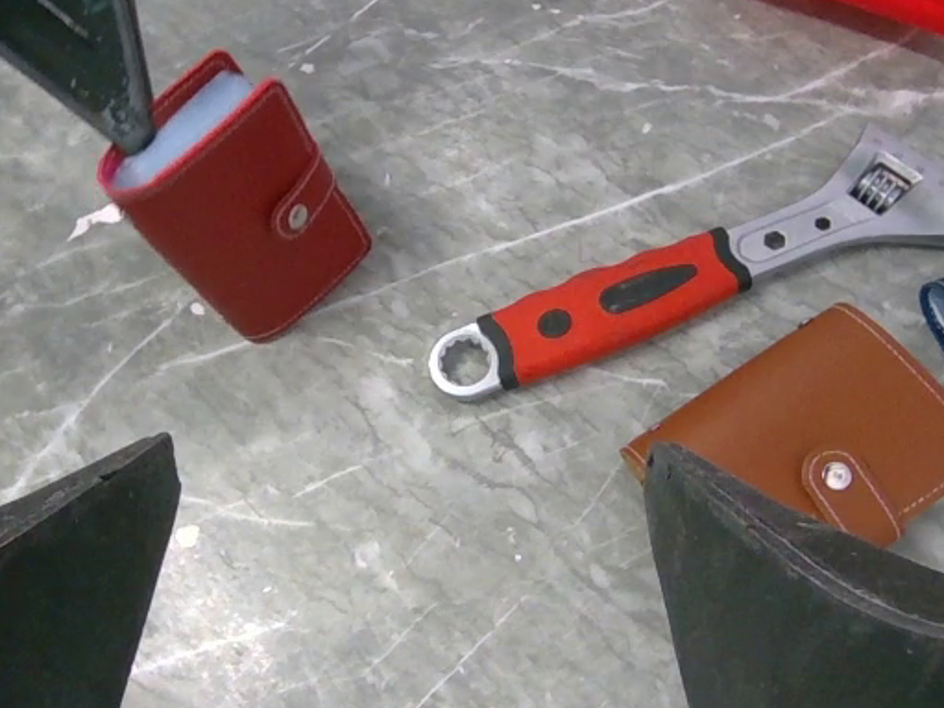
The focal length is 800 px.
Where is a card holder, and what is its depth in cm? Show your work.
Location: (244, 217)
Opposite edges: (158, 96), (326, 293)
Apparent size = √((326 - 158)² + (293 - 96)²) = 259 px
Actual size ≈ 10.6 cm
Distance = focal length × actual size / apparent size = 800 × 10.6 / 259 = 32.7 cm
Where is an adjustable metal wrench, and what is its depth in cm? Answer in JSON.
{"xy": [896, 198], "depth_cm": 32.2}
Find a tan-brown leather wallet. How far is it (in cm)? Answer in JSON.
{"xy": [832, 424], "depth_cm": 28.7}
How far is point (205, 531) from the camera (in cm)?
34.1
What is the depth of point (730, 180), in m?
0.353
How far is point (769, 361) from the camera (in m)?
0.305
